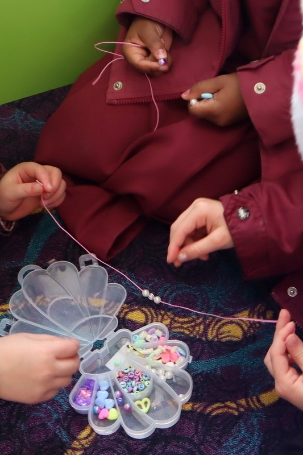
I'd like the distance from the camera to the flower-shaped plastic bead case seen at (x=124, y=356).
30.6 inches.
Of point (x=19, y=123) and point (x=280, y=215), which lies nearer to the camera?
Point (x=280, y=215).
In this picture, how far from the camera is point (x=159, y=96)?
33.6 inches.
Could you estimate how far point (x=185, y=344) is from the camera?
31.1 inches.
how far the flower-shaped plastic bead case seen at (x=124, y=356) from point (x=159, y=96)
12.5 inches.
